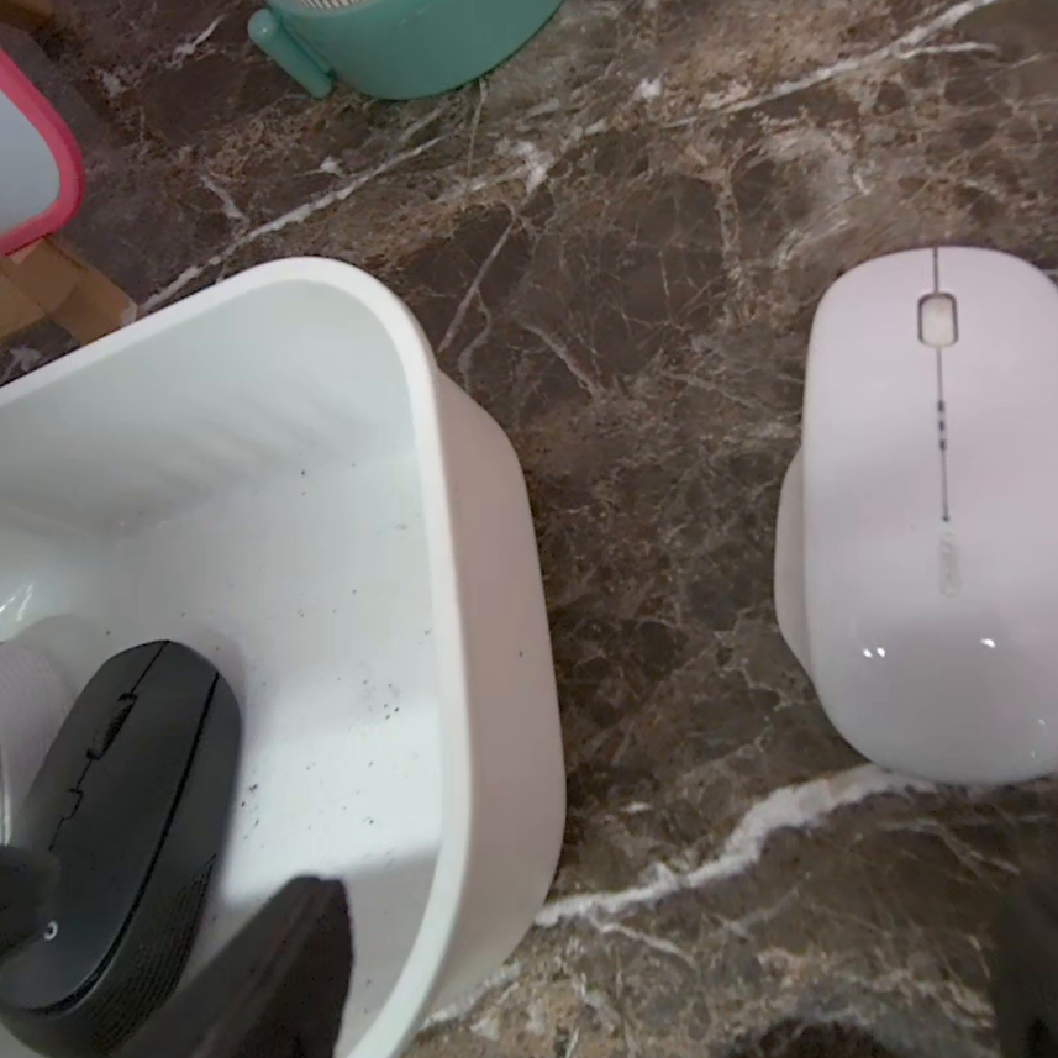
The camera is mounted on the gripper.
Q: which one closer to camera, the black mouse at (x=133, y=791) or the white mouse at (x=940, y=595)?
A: The white mouse
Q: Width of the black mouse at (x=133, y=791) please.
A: About 2.2 inches
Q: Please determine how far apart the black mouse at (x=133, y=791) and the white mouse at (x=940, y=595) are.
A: About 8.1 inches
